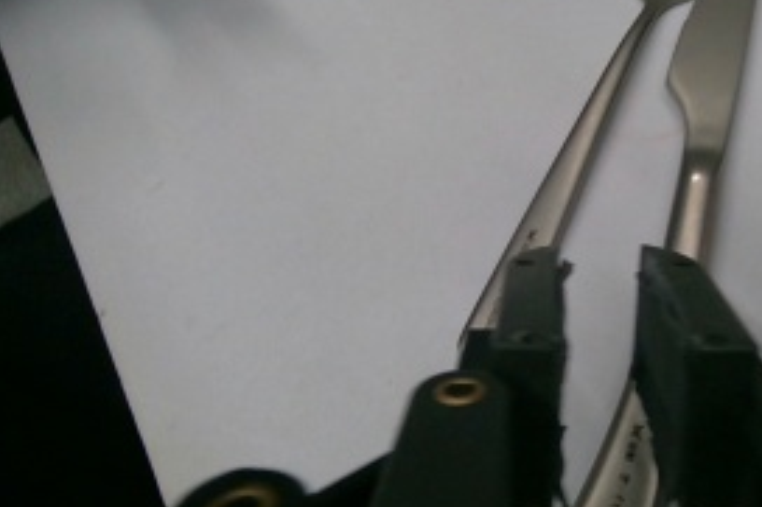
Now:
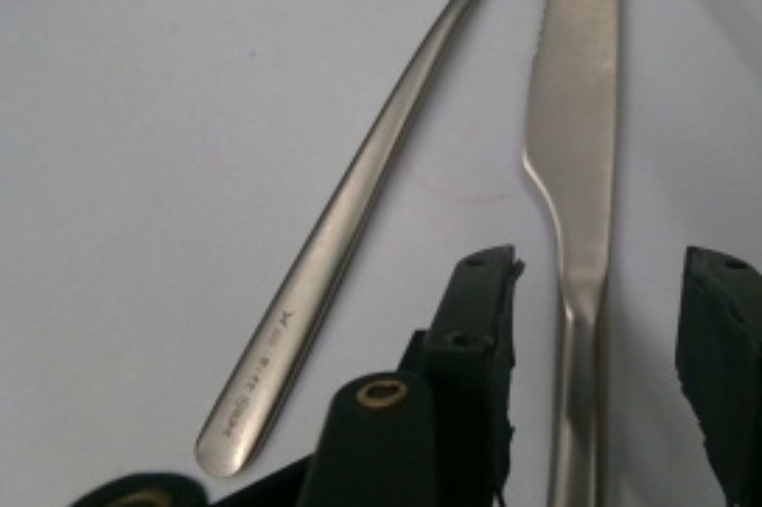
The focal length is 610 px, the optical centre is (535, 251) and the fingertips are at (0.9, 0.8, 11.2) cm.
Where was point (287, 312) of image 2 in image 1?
[533, 230]
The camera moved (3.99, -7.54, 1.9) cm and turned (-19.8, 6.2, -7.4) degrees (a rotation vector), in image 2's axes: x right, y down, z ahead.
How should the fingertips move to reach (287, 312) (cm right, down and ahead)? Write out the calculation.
Same point in image 1: (533, 230)
Lens distortion: small
Corrected for the turn = (533, 230) rotated by (19.8, -6.2, 7.4) degrees = (481, 2)
Parallax in y = 2 - 312 = -310 px
Pixels from centre = 2 - 251 = -249 px
Depth = (focal length · move down - pixels from centre · move ahead) / parallax = (610 · (-7.54) - (-249) · 1.9) / (-310) = (-4599.4 - (-473.1)) / (-310) = -4126.3 / (-310) = 13.3 cm
Right of the camera = (x - centre x) · depth / focal length = (287 - 535) · 13.3 / 610 = -5.4 cm
Down from the camera = (y - centre y) · depth / focal length = (312 - 251) · 13.3 / 610 = 1.3 cm
From the fingertips = (right, down, depth) - fingertips = (-5.4, 1.3, 13.3) - (0.9, 0.8, 11.2) = (-6.3, 0.5, 2.1) cm
Between the fingers? no
